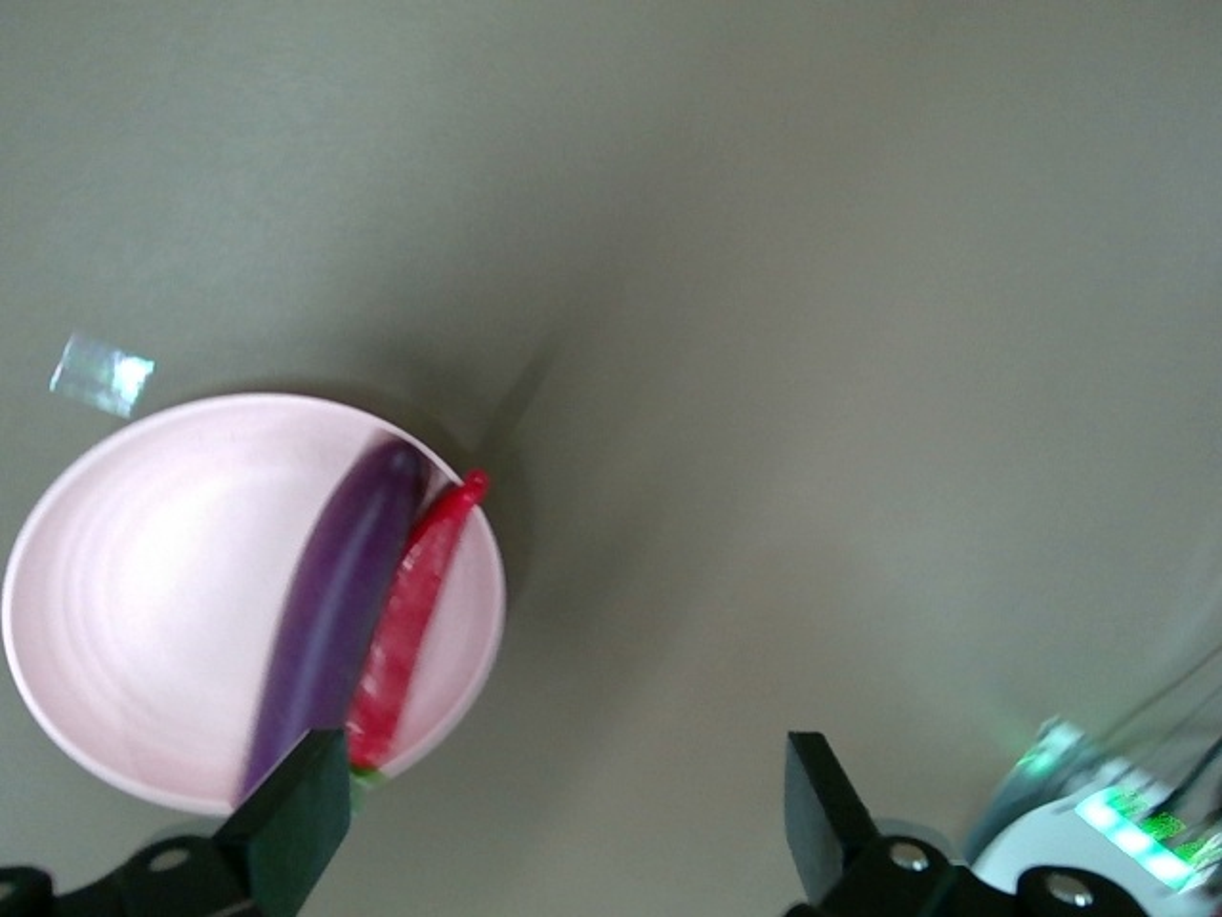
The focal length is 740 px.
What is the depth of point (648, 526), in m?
0.400
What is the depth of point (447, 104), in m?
0.318
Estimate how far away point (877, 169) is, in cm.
39.1
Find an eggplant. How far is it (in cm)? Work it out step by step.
Location: (335, 595)
Edges: (286, 609), (370, 639)
Apparent size = √((370 - 286)² + (639 - 609)²) = 89 px
Actual size ≈ 3.8 cm
Depth = focal length · actual size / apparent size = 740 · 3.8 / 89 = 31.6 cm
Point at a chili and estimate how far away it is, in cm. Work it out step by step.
Location: (413, 610)
Edges: (356, 770), (458, 484)
Apparent size = √((458 - 356)² + (770 - 484)²) = 304 px
Actual size ≈ 14.8 cm
Depth = focal length · actual size / apparent size = 740 · 14.8 / 304 = 36.0 cm
